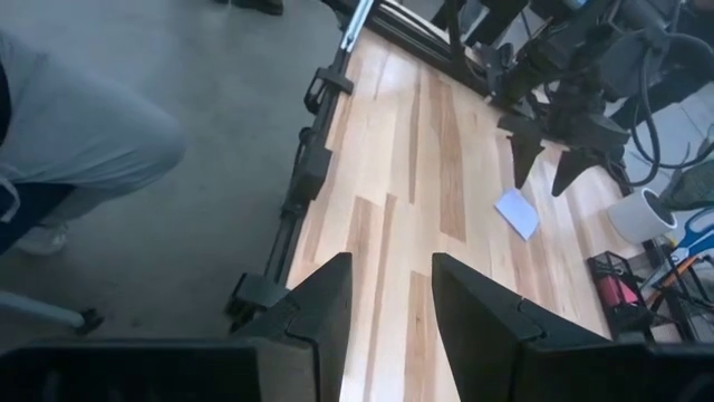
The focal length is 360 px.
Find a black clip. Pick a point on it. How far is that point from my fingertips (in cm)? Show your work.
Where the fingertips would meet: pixel (393, 264), depth ≈ 10.9 cm
Black clip: pixel (328, 76), depth ≈ 55.1 cm
Ahead = object depth − fingertip depth = 55.1 − 10.9 = 44.2 cm
Right of the fingertips ≈ -5.6 cm
Down from the fingertips ≈ -21.1 cm
Total distance = √(ahead² + right² + down²) = √(44.2² + (-5.6)² + (-21.1)²) = 49.3 cm
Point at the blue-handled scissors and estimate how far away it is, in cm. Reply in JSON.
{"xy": [697, 241], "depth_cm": 57.2}
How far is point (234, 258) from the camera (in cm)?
123.0
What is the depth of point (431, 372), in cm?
37.9
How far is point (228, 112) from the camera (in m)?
1.55
